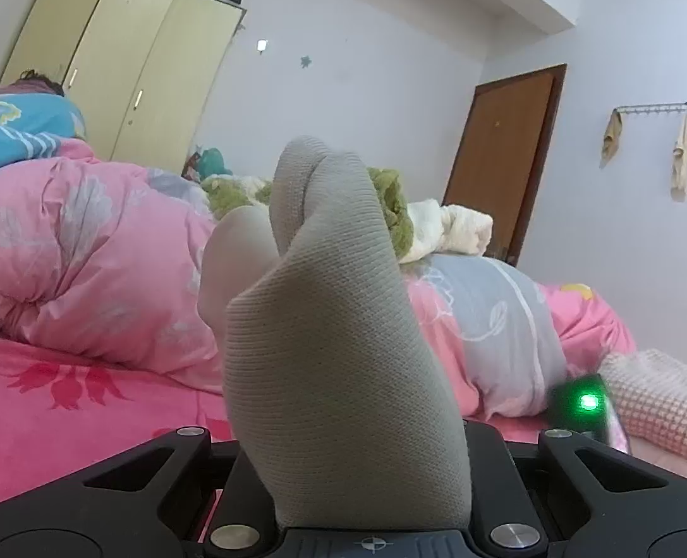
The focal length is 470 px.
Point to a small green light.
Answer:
(586, 402)

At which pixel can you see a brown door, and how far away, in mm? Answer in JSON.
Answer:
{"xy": [507, 158], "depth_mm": 2480}

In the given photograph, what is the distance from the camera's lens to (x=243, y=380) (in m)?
0.063

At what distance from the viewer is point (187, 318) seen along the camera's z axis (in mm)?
521

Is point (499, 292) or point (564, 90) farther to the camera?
point (564, 90)

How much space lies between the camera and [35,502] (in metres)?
0.061

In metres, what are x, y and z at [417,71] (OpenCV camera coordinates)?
(0.454, -1.326, 2.795)

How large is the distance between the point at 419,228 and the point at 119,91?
180.4 cm

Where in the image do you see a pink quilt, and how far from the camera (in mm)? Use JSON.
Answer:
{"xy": [57, 265], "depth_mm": 464}

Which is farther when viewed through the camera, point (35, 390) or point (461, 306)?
point (461, 306)

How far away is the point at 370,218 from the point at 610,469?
0.065 m

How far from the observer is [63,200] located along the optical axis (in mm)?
481

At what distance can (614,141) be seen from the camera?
180.6 cm

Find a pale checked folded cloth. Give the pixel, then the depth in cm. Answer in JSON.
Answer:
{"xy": [684, 403], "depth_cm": 52.8}

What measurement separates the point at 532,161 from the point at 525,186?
13.9 centimetres

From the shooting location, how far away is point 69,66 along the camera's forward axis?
170.4 centimetres

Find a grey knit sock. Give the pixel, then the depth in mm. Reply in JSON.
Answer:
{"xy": [335, 327], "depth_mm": 61}

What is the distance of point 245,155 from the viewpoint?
2507mm

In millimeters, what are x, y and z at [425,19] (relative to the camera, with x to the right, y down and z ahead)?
(512, -1704, 2745)

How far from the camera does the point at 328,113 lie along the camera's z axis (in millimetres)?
2658

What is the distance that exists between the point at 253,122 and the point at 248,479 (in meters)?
2.623

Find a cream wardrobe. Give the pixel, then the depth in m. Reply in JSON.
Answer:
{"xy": [133, 69], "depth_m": 1.862}

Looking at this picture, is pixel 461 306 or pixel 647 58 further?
pixel 647 58
